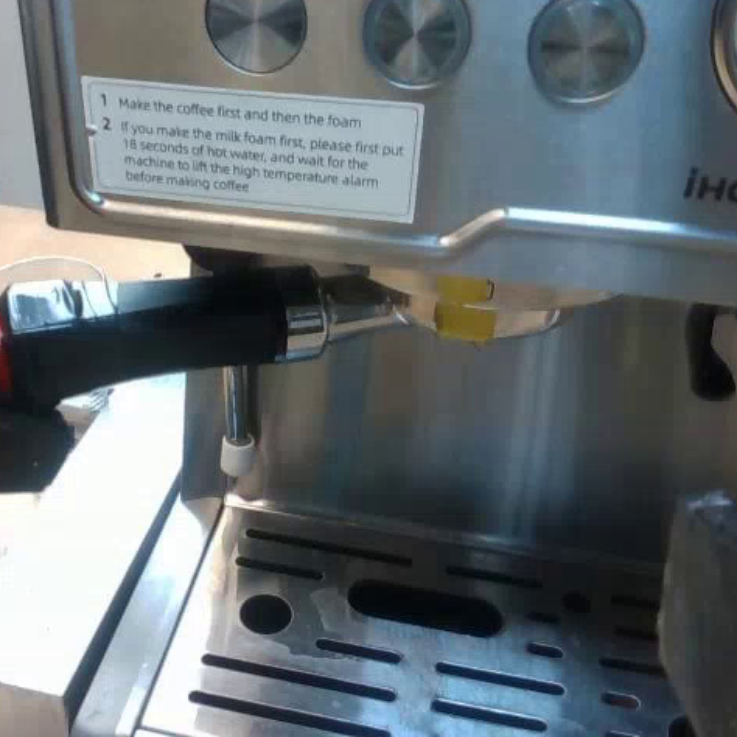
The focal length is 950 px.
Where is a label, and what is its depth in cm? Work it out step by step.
Position in the image: (255, 146)
Edges: (87, 137), (419, 164)
Span in pixels = √((419 − 87)² + (164 − 137)²) = 333 px
Actual span ≈ 6.9 cm
Depth = focal length × actual span / span in pixels = 950 × 6.9 / 333 = 19.7 cm
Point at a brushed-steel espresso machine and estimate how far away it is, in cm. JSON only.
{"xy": [387, 84], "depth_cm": 18.2}
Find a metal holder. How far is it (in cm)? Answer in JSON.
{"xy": [380, 313], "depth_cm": 26.2}
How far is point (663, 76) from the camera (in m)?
0.172
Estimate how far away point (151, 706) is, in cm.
31.0
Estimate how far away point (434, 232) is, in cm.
19.7
